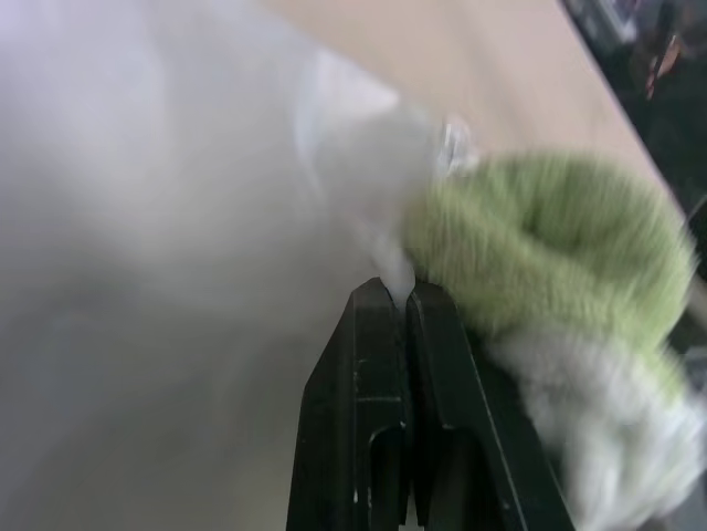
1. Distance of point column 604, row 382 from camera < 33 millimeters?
Nope
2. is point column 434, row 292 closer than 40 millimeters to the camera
Nope
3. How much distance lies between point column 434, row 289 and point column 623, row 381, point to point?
32 millimeters
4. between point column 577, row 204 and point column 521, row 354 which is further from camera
Point column 577, row 204
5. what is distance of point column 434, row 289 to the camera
79 millimeters
